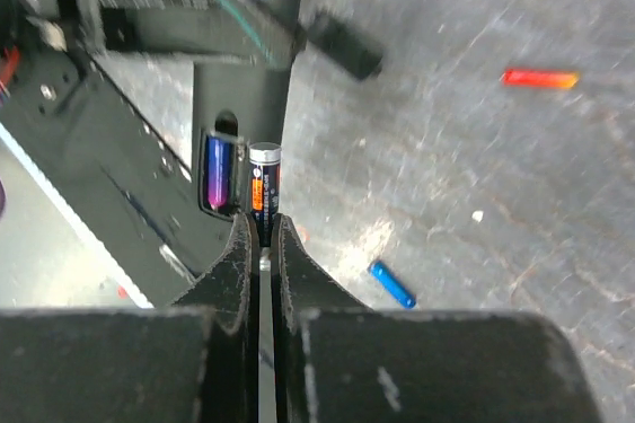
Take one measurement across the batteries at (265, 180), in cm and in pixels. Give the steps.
Actual size: about 3.3 cm
Endpoints: (265, 142), (265, 247)
Size in pixels = 247 - 142 = 105 px
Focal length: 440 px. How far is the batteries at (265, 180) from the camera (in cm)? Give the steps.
Distance = focal length * actual size / size in pixels = 440 * 3.3 / 105 = 13.8 cm
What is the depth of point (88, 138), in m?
0.399
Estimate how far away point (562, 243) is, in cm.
30.5
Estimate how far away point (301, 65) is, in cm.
33.8
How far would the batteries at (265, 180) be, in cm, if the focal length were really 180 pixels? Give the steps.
Distance = focal length * actual size / size in pixels = 180 * 3.3 / 105 = 5.7 cm
